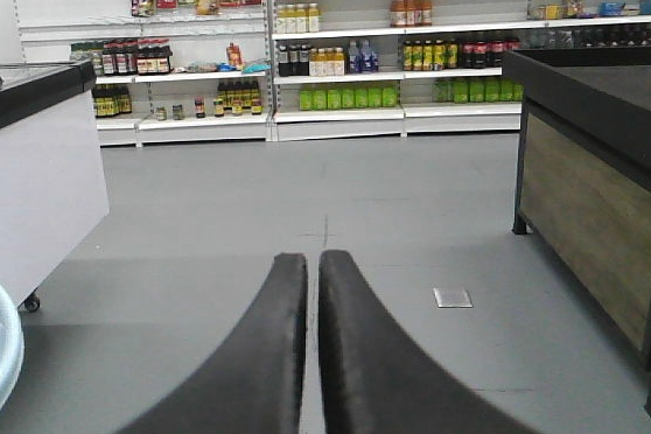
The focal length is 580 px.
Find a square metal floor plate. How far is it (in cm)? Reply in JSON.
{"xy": [447, 296], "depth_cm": 193.9}
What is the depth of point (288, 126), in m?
3.89
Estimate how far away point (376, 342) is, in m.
0.08
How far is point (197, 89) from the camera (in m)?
4.16
